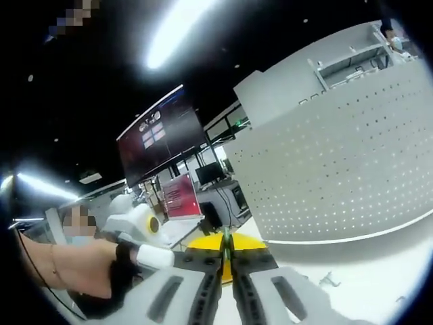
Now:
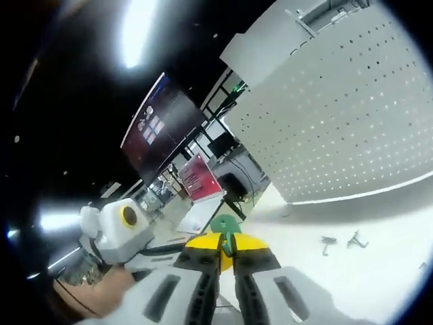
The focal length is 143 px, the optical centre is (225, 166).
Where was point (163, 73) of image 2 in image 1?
[181, 85]
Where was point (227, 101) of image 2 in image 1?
[226, 133]
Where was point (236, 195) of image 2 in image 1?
[210, 224]
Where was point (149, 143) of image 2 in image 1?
[145, 147]
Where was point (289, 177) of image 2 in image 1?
[271, 214]
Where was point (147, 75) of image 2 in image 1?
[166, 81]
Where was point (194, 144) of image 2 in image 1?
[182, 165]
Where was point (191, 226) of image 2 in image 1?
[161, 241]
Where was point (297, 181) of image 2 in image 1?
[278, 219]
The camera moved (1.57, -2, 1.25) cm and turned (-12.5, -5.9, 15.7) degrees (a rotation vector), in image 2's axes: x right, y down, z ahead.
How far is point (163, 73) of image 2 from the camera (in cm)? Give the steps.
In image 1: (181, 85)
Lens distortion: too large to triangulate
Depth: about 52.7 cm
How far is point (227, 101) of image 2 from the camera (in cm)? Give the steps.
In image 1: (226, 133)
Lens distortion: too large to triangulate
Depth: about 393.8 cm
